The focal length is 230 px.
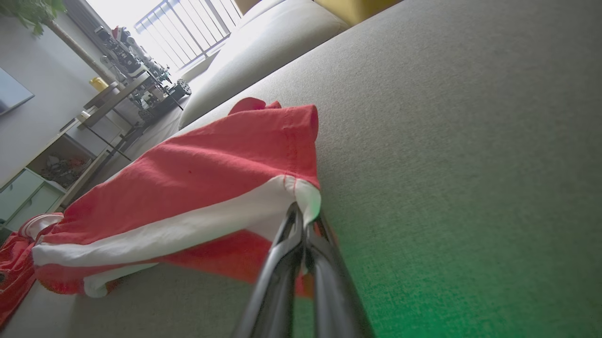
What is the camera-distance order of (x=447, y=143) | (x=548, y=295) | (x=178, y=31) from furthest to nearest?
(x=178, y=31) > (x=447, y=143) > (x=548, y=295)

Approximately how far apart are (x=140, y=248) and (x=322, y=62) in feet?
0.91

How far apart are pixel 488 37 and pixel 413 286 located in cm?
20.1

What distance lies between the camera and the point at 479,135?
132mm

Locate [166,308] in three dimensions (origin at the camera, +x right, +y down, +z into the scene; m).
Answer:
(-0.101, 0.090, 0.171)

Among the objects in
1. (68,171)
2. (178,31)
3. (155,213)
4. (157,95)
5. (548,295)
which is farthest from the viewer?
(178,31)

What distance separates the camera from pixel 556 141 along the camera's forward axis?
0.365 ft

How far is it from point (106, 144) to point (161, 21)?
2191 mm

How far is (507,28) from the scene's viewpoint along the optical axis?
172 millimetres

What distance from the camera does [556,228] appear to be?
0.10 meters

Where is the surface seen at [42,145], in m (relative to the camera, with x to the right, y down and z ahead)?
(-2.565, -0.425, 2.161)

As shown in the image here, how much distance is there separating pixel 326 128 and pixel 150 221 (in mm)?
154

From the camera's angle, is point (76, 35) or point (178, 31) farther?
point (178, 31)

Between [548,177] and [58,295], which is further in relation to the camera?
[58,295]

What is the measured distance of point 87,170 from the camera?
2.12 metres

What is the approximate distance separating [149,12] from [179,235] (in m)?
4.49

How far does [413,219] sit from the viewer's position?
0.12 meters

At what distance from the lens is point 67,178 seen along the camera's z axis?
6.734ft

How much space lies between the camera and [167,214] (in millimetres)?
163

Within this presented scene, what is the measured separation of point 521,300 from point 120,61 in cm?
340.3

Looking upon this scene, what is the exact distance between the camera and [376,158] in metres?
0.15

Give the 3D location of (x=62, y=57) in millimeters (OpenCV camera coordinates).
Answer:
(-2924, -1607, 2650)

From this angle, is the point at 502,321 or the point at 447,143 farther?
the point at 447,143
